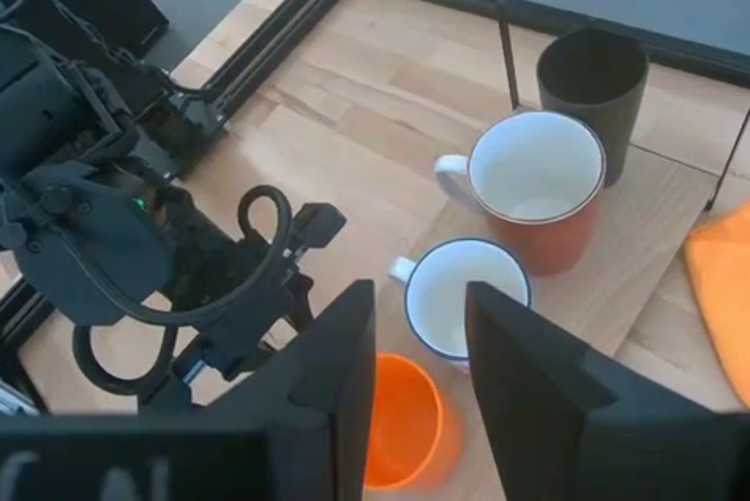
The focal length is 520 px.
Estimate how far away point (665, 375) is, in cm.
41.7
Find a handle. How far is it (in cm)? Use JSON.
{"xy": [452, 163], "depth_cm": 40.9}
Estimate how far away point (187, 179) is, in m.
0.73
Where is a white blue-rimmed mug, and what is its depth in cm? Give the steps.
Location: (463, 261)
Edge pixels: (413, 330), (499, 247)
Span in the image = sqrt((499 - 413)**2 + (330 - 247)**2) = 120 px
Actual span ~ 8.1 cm
Distance = focal length * actual span / span in the image = 520 * 8.1 / 120 = 35.1 cm
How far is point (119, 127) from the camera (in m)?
0.29
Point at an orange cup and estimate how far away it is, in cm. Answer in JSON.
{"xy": [417, 438], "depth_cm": 40.2}
